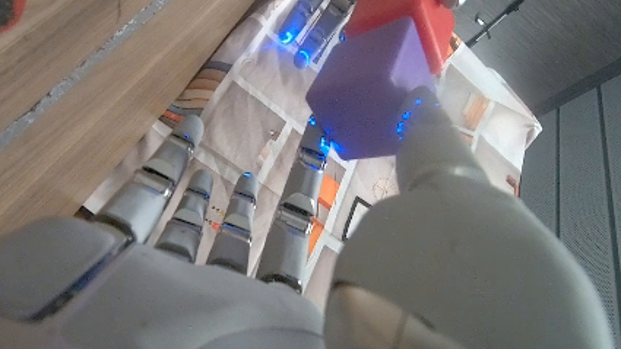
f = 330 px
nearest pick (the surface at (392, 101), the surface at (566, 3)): surface at (392, 101)
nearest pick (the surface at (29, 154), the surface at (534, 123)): surface at (29, 154)
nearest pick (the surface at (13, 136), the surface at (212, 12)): surface at (13, 136)
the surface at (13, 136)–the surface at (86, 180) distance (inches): 7.9
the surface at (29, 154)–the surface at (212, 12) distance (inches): 13.7
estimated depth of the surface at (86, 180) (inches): 16.9
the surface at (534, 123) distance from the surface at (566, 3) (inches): 44.8
